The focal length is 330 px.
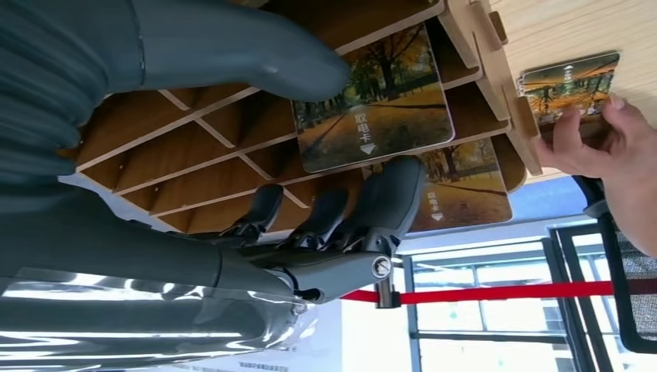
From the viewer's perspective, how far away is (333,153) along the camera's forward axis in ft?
0.409

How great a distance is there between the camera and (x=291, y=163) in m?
0.166

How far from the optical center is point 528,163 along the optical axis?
13.8 cm

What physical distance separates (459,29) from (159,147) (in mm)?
151

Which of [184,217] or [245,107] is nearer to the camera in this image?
[245,107]

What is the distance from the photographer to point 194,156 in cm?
16.0

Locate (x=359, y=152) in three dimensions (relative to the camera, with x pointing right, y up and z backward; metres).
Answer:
(0.012, 0.014, -0.121)

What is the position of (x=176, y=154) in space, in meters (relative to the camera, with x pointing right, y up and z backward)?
(-0.076, 0.018, -0.167)

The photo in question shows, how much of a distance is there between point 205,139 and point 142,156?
0.048 metres

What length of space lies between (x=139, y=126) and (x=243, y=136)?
0.043 m

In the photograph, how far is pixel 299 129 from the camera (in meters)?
0.130

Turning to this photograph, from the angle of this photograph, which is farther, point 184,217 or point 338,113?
point 184,217

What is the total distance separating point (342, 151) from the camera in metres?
0.123

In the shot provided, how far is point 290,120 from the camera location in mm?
137

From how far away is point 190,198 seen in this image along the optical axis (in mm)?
194

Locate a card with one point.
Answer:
(373, 98)
